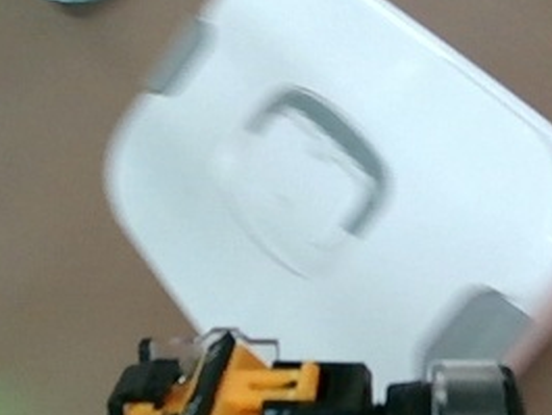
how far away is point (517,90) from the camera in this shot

606 mm.

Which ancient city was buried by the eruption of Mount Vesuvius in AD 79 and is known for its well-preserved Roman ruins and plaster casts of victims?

The city was Pompeii.

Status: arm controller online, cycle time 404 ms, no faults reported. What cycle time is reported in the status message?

The reported cycle time is 404 ms.

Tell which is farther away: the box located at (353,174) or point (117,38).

Point (117,38).

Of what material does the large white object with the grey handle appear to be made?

It appears to be made of plastic.

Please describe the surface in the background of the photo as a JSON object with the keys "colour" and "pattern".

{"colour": "brown", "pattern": "plain"}

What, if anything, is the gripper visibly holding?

Nothing, as far as can be seen

